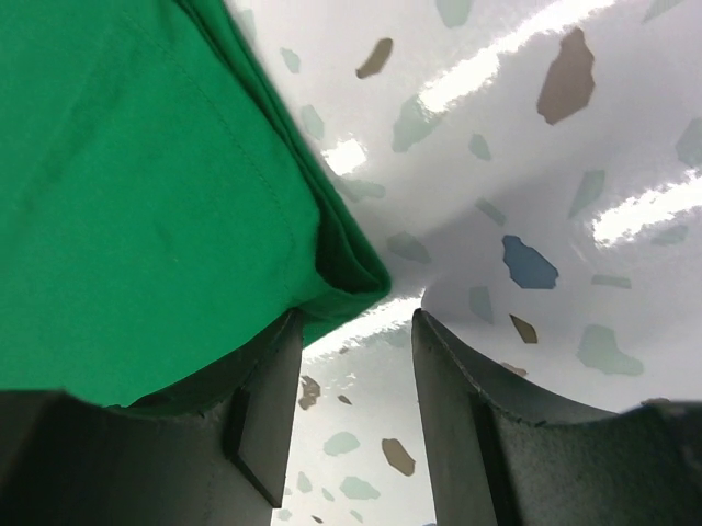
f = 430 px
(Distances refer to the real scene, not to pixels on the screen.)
pixel (8, 282)–pixel (146, 320) distance = 9.9 centimeters
pixel (630, 399)–pixel (340, 426) distance = 11.2 centimeters
pixel (349, 223)–pixel (403, 247) distance = 2.0 centimeters
pixel (119, 248) observed depth = 19.6 centimeters
pixel (146, 320) camera distance = 20.7 centimeters
pixel (340, 426) to pixel (403, 247) depth separation = 4.2 centimeters
camera depth of pixel (8, 282) = 23.7 centimeters
pixel (349, 223) camera range = 15.0 centimeters
